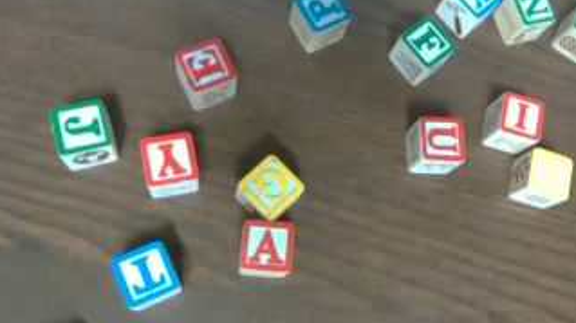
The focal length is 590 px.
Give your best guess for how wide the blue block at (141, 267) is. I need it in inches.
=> Around 1.2 inches
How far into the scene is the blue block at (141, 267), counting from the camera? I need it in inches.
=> Around 13.0 inches
